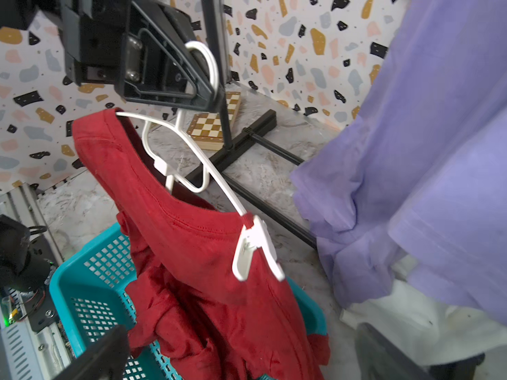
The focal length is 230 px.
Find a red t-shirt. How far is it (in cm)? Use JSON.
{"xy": [227, 327], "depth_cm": 34.0}
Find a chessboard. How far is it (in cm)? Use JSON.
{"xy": [204, 129], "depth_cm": 66.8}
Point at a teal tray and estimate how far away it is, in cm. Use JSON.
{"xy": [94, 305], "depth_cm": 38.6}
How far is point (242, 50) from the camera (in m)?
0.791
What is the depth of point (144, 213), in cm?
25.7
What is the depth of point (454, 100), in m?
0.235
